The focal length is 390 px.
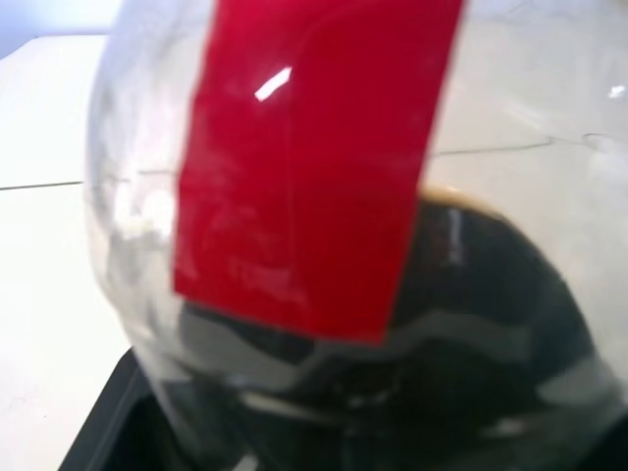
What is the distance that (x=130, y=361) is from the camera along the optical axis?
2.71 inches

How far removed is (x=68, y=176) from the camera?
24.0 centimetres

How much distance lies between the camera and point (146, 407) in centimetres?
6.4

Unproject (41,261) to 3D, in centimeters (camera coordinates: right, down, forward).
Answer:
(-13.0, 1.2, 18.4)

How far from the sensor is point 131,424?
6.1cm

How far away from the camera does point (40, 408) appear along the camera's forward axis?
0.130m

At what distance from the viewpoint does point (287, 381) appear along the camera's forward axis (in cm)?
7.0

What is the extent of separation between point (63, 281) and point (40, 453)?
3.06 inches

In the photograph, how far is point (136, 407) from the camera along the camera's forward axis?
0.062 meters

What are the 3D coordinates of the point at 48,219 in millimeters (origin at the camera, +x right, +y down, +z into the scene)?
(-144, -10, 208)

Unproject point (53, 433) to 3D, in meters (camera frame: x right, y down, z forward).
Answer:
(-0.084, 0.064, 0.124)

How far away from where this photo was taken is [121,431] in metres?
0.059

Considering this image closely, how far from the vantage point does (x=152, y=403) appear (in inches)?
2.59

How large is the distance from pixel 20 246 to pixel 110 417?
0.582ft

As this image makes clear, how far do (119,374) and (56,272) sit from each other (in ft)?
0.462
